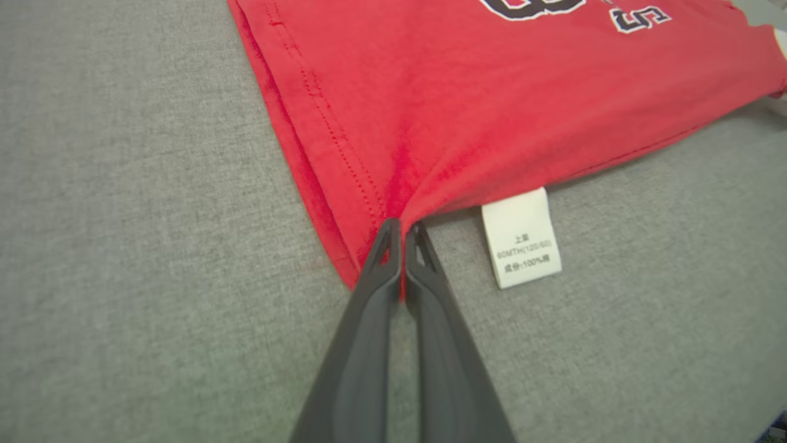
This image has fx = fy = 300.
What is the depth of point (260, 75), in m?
0.133
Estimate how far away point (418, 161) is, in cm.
11.7
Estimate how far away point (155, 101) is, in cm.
12.1
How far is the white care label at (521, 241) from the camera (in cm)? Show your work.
True size ≈ 3.1 cm
Opposite edges: (512, 197), (530, 280)
Apparent size = sqrt((530 - 512)^2 + (280 - 197)^2) = 85 px
Depth = focal length * true size / apparent size = 300 * 3.1 / 85 = 10.9 cm
